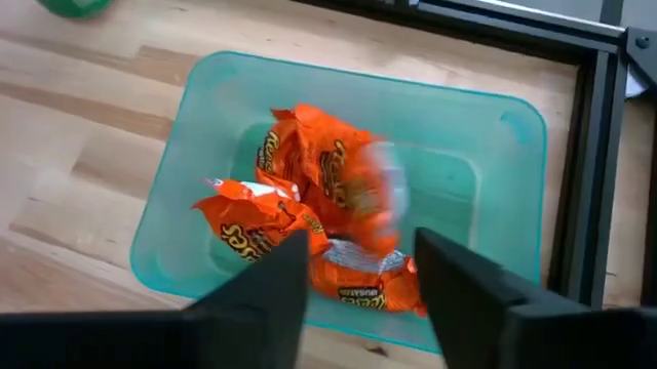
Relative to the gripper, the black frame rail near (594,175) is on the right.
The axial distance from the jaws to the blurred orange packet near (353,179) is 7.9 cm.
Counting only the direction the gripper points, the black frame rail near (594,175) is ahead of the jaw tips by 10.3 cm.
